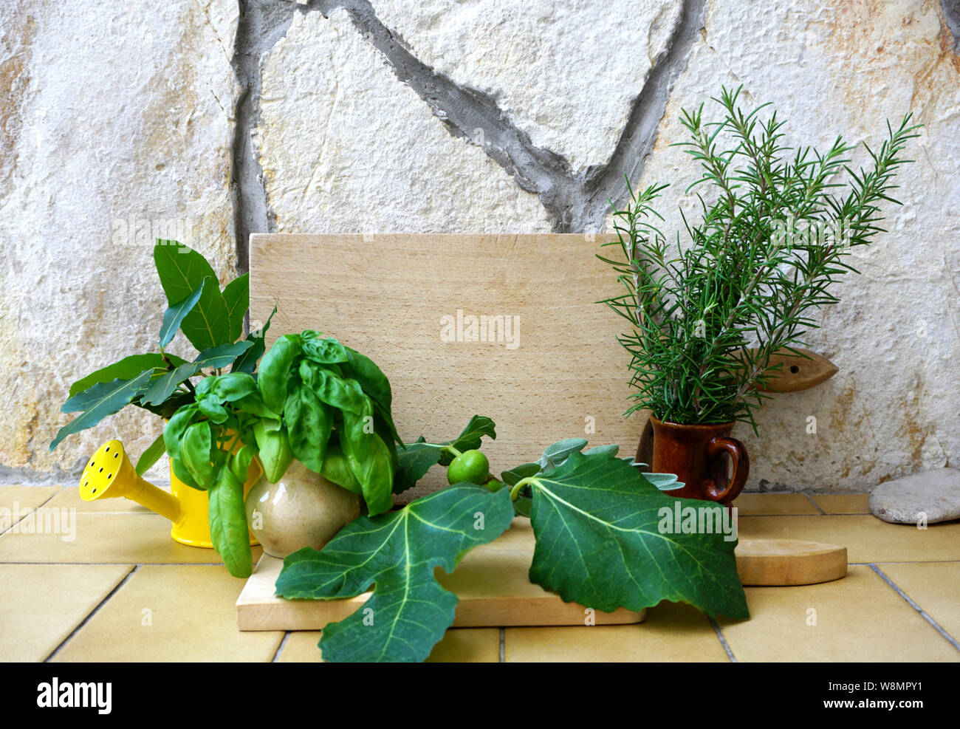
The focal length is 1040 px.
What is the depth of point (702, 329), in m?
0.808
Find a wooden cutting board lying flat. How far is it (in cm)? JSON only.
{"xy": [511, 586], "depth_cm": 71.3}
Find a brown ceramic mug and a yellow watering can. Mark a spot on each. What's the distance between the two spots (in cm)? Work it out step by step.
Brown ceramic mug: at (699, 459), depth ≈ 82.0 cm
Yellow watering can: at (156, 499), depth ≈ 81.6 cm
Difference in the image plane ≈ 42.7 cm
Depth difference = 82.0 - 81.6 = 0.4 cm
Distance = √(difference in the image plane² + depth difference²) = √(42.7² + 0.4²) = 42.7 cm
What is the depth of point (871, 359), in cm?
91.5
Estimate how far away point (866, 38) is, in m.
0.884
